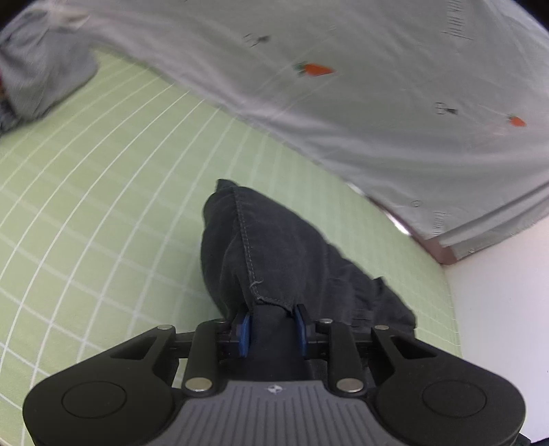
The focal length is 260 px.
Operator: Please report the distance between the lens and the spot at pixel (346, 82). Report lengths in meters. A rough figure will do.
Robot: ~0.44 m
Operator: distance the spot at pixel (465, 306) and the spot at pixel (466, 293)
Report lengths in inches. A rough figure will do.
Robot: ~2 in
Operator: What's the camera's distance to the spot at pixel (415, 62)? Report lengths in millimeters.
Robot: ~350 mm
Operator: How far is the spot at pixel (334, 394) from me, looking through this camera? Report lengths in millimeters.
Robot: ~57 mm
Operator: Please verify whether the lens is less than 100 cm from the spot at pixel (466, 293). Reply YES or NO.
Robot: YES
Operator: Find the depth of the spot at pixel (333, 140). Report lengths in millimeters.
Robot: ~549 mm
